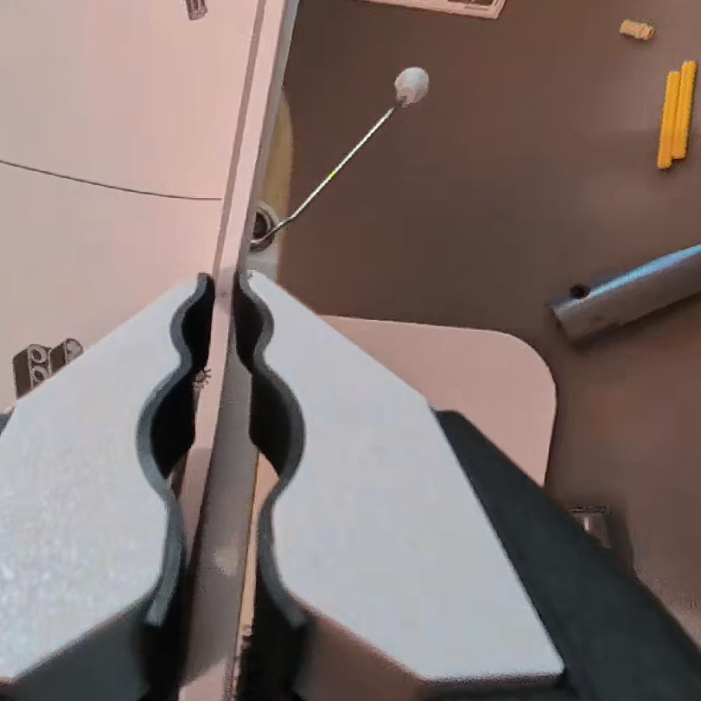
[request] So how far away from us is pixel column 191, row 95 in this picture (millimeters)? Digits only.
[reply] 166
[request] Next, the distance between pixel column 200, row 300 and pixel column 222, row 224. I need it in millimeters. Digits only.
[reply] 45
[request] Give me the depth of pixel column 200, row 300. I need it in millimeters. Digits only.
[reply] 119
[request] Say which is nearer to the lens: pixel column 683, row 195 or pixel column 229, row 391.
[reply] pixel column 229, row 391
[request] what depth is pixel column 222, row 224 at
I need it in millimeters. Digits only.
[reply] 159
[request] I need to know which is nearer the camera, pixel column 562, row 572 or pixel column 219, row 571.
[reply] pixel column 562, row 572
